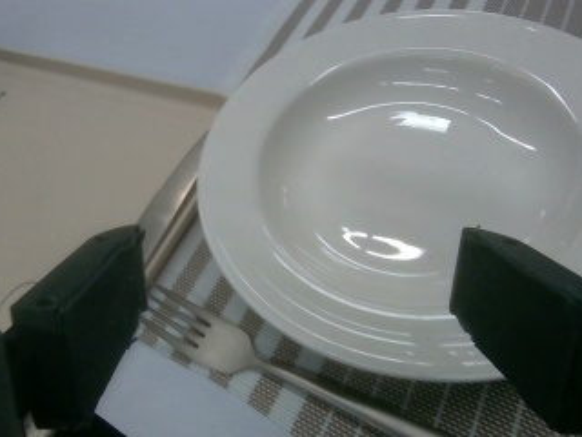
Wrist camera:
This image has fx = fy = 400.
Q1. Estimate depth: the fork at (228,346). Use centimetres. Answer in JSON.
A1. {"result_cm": 18.6}

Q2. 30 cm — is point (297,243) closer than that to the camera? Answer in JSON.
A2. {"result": true}

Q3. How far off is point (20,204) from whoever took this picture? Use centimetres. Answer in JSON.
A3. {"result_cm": 25.7}

